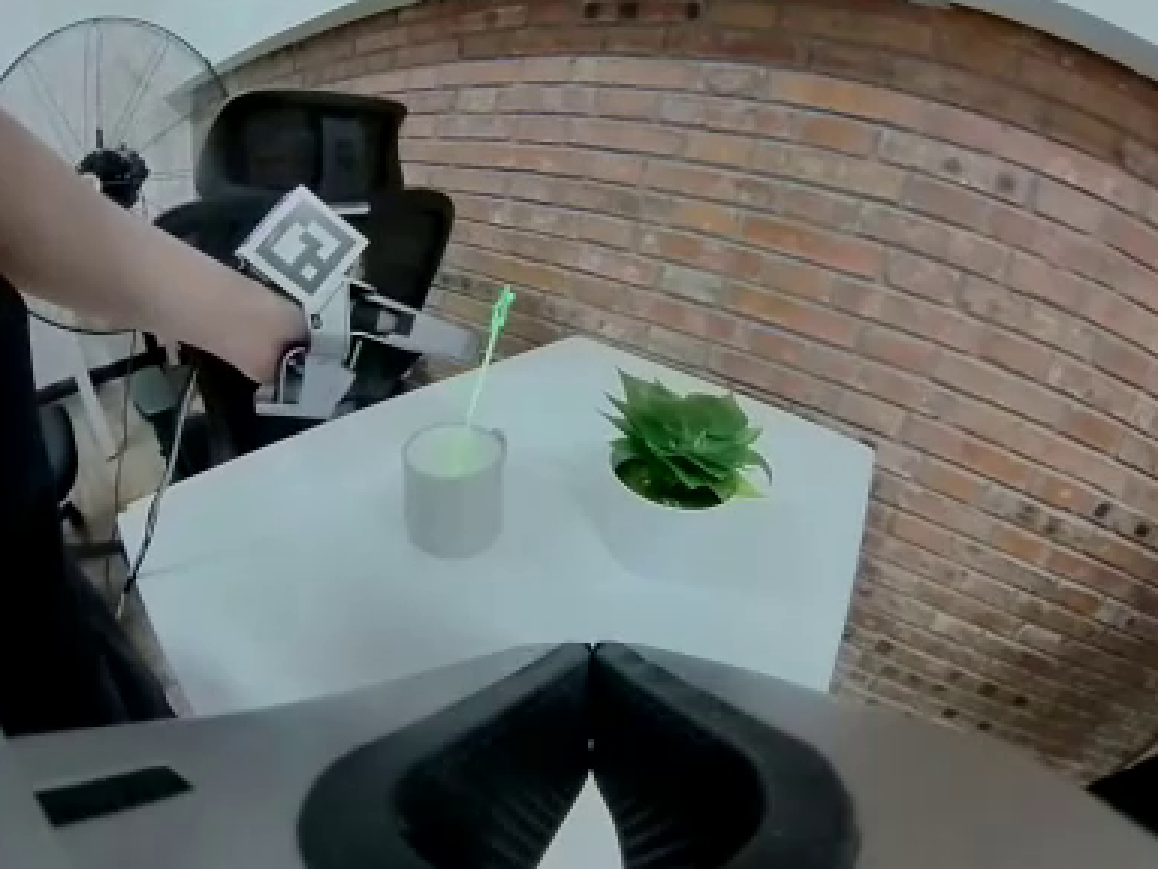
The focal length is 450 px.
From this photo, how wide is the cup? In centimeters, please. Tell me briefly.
Approximately 8.0 cm.
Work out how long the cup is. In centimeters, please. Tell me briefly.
Estimated 11.6 cm.
